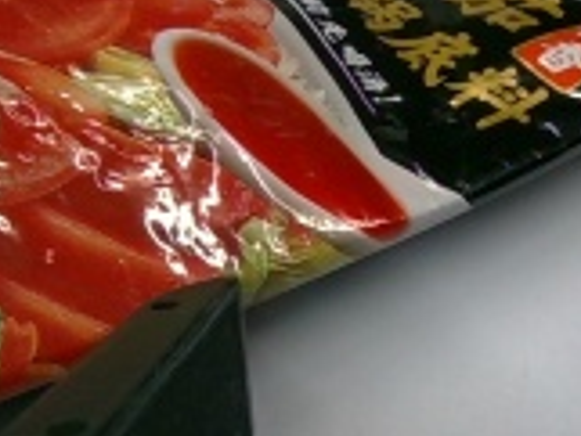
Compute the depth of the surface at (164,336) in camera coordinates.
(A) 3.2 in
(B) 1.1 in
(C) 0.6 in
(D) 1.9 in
A
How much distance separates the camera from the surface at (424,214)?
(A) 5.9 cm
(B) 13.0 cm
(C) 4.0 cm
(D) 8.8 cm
B
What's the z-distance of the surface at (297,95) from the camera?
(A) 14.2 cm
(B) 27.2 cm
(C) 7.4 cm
A
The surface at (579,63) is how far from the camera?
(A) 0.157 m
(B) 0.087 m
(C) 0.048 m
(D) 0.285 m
A
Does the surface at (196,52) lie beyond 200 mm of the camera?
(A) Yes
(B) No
B
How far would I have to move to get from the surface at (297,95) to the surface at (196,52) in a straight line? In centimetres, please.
1.8 cm.
